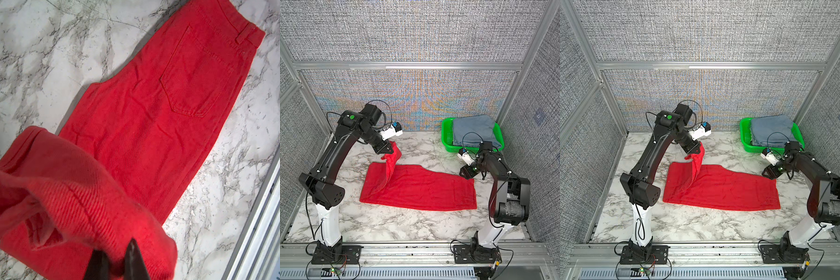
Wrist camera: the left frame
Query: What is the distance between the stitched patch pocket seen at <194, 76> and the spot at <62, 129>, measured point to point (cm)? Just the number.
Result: 27.2
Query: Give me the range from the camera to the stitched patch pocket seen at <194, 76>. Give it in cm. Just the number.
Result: 38.7
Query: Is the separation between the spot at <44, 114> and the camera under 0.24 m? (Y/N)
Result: N
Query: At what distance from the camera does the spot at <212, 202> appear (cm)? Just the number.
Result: 40.3
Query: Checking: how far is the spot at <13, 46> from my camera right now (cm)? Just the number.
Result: 30.4
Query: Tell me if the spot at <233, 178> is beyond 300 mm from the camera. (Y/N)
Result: Y
